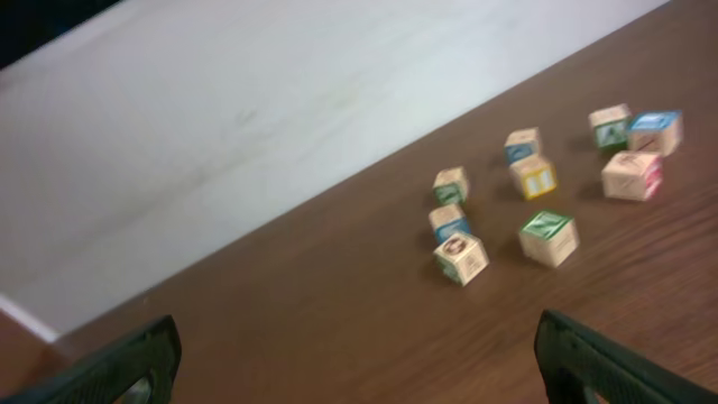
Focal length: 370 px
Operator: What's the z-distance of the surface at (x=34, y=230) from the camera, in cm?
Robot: ~57.9 centimetres
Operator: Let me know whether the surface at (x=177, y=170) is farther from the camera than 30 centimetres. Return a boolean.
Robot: true
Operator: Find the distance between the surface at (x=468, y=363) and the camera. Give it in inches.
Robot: ~10.5 inches
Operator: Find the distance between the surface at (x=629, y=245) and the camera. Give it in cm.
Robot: ~28.3 centimetres
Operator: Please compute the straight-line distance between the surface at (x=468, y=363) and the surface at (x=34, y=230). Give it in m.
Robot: ~0.684 metres
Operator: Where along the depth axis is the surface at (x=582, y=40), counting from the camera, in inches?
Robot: ~24.9 inches
